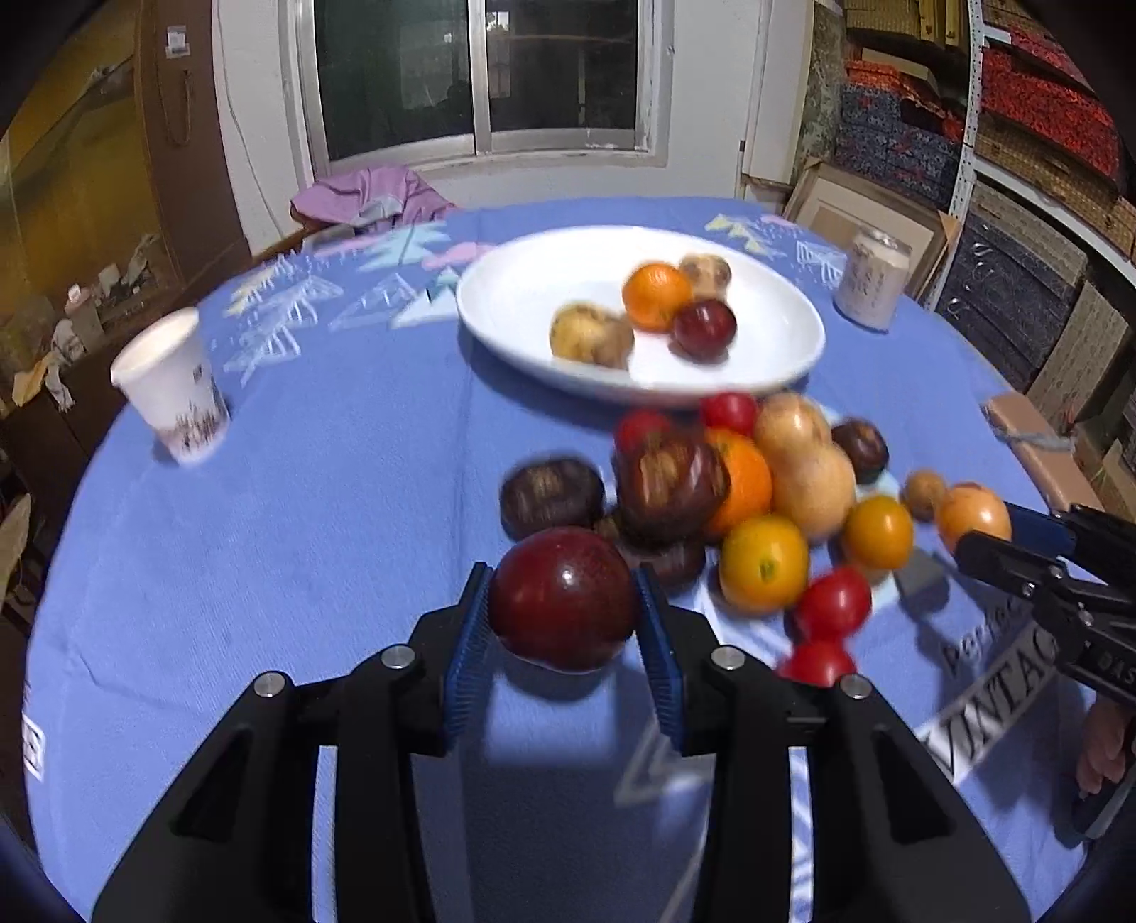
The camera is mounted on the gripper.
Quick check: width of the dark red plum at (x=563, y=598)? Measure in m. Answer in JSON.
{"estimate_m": 0.036}
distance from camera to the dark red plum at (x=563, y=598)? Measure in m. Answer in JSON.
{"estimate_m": 0.095}
